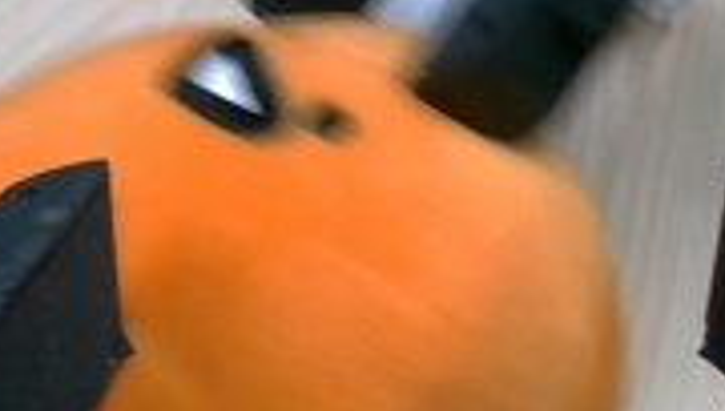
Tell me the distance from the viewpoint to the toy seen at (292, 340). 109 mm.
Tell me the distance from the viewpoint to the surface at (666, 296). 227 mm.
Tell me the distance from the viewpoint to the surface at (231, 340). 110 mm.
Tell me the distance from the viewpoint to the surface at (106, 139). 124 mm.
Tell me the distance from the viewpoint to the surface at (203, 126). 123 mm.
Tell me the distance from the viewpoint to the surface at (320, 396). 106 mm.
